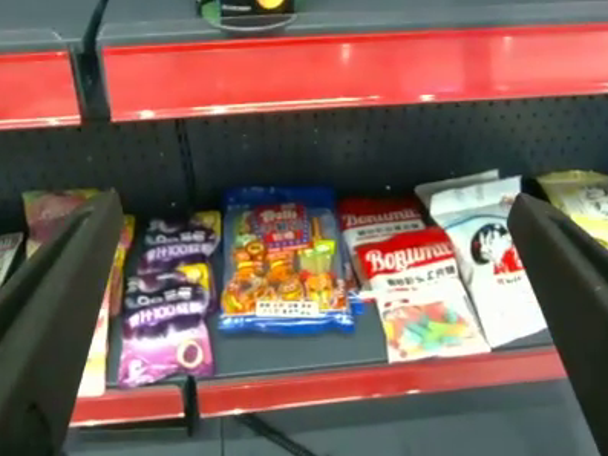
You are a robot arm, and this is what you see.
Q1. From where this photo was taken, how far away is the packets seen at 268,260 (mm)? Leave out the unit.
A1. 654

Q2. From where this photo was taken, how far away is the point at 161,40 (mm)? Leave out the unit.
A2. 276

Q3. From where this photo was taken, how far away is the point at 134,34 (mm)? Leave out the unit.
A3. 277

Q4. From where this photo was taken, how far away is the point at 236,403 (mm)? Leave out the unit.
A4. 587

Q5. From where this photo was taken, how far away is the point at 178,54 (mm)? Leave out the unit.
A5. 275

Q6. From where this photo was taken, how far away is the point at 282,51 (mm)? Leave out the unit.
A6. 281

